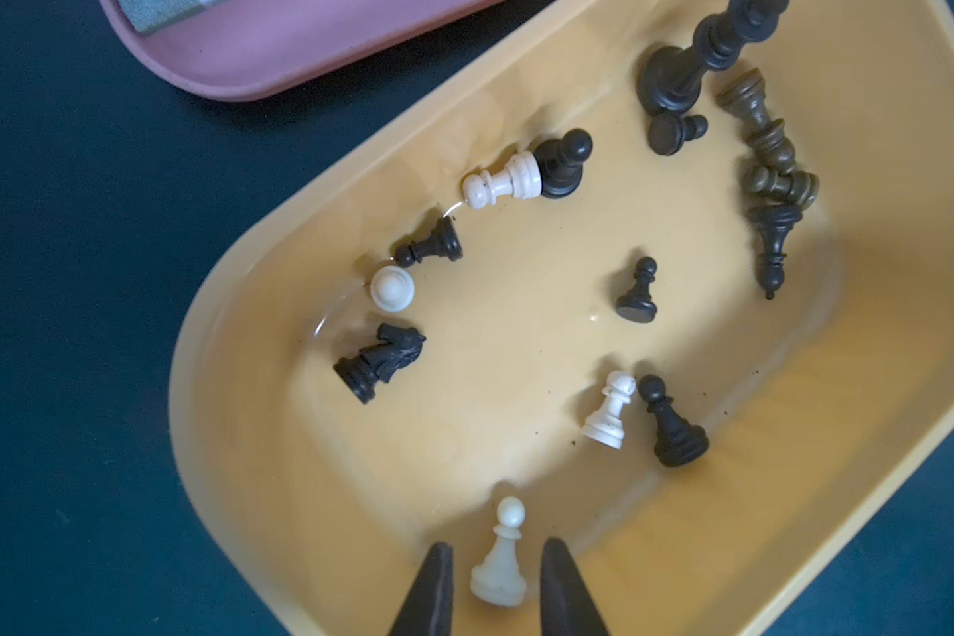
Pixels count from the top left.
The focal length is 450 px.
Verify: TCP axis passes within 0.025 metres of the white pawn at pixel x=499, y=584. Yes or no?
no
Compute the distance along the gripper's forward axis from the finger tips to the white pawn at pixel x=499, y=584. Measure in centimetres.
4.1 centimetres
